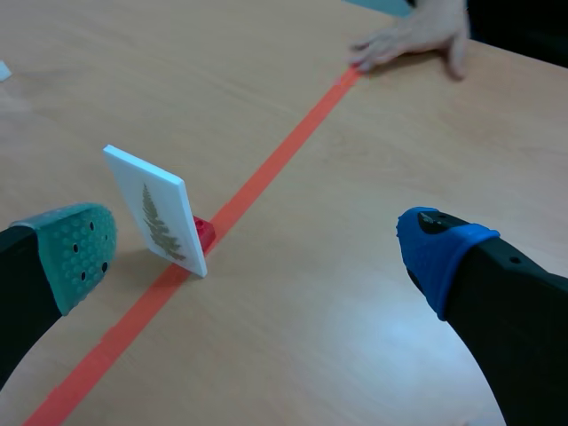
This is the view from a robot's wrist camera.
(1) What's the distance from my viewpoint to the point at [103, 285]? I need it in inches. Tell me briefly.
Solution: Looks like 11.1 inches.
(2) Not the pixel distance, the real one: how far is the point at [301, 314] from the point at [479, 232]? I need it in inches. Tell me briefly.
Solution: Approximately 8.2 inches.
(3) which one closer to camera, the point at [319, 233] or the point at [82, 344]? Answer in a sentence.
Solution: The nearer one is the point at [82, 344].
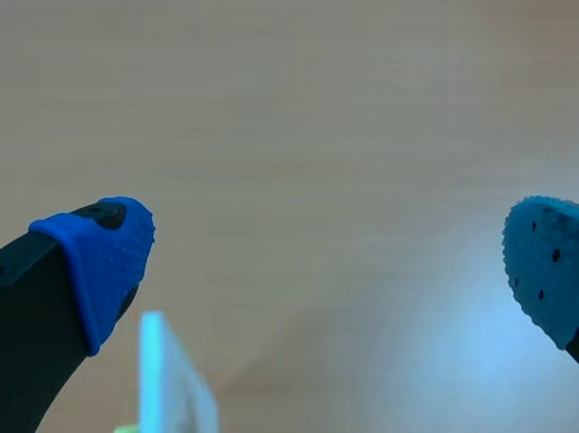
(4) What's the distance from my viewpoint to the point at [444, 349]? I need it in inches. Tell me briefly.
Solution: Looks like 9.4 inches.
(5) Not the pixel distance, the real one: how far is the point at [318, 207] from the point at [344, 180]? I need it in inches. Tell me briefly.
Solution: Approximately 1.0 inches.
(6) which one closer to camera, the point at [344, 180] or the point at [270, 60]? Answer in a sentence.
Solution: The nearer one is the point at [344, 180].
